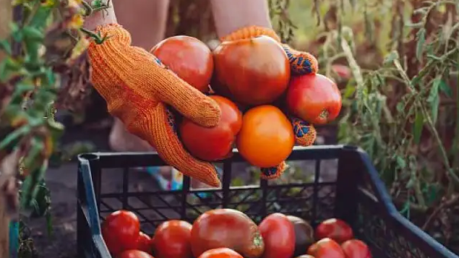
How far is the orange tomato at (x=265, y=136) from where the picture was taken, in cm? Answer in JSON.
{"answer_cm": 106.8}
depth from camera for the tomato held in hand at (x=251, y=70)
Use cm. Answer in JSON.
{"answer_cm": 106.5}
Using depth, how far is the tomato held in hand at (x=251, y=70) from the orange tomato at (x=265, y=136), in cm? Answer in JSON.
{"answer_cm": 7.0}
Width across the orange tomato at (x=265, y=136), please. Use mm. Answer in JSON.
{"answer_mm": 57}
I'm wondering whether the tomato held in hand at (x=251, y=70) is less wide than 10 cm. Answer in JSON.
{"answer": true}
